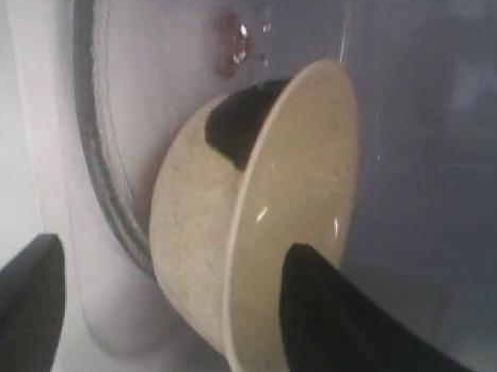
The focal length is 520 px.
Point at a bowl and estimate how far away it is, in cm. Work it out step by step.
Position in the image: (213, 191)
Opposite edges: (216, 348), (283, 79)
Size in the image = √((283 − 216)² + (348 − 79)²) = 277 px
Real size ≈ 9.6 cm
Distance from the camera = focal length × real size / size in the image = 520 × 9.6 / 277 = 18.0 cm
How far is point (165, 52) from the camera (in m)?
0.228
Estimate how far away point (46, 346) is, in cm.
10.8
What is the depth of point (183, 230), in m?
0.179
